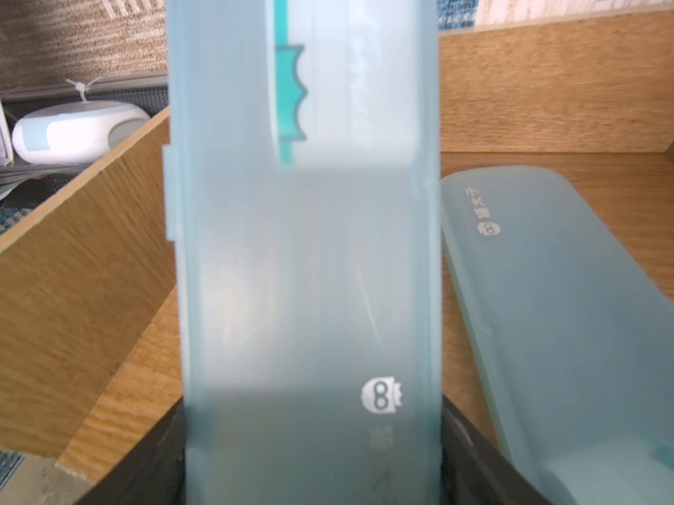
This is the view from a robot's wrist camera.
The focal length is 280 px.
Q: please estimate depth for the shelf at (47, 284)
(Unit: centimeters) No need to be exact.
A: It's roughly 11 cm from the lens.
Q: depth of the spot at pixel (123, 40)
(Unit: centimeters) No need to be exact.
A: 28 cm, roughly.
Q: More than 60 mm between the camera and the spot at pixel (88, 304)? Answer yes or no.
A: yes
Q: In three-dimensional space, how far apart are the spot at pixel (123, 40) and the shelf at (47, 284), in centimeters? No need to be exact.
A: Straight line: 30 cm.
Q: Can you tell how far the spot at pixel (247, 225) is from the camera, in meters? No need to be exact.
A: It's 0.07 m away.
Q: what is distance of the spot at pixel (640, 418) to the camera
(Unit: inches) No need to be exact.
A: The camera is 4 in from the spot at pixel (640, 418).
